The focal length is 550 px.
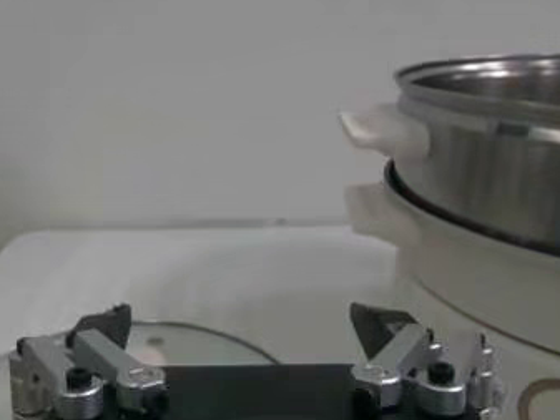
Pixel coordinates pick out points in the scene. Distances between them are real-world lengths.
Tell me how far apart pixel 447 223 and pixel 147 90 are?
425 mm

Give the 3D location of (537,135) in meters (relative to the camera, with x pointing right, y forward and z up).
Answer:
(0.119, 0.269, 0.035)

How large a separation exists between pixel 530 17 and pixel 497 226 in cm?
43.0

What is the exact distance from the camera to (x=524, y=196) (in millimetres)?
283

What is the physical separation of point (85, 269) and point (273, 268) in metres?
0.203

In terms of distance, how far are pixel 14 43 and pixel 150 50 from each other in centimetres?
16.1

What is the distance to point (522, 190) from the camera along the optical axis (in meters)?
0.282

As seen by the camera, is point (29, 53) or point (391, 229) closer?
point (391, 229)

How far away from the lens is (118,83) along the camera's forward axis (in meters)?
0.623

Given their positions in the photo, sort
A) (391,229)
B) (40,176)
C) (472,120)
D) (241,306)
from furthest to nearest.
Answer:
(40,176) → (241,306) → (391,229) → (472,120)

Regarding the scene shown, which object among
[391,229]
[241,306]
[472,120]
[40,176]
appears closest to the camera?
[472,120]

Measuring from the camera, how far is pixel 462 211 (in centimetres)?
31.5

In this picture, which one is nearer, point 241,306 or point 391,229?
point 391,229

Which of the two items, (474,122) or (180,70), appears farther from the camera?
(180,70)

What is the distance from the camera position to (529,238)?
287mm

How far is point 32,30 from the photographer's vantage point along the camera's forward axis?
1.944 ft

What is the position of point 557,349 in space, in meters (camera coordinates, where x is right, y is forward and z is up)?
(0.139, 0.296, -0.070)

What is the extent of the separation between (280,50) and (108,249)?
0.305 metres

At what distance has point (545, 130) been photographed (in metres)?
0.266

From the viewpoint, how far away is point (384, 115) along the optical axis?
0.346 metres

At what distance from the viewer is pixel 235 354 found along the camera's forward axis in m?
0.434

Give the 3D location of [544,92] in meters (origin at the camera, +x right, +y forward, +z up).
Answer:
(0.207, 0.453, 0.094)

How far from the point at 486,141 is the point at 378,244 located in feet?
1.199
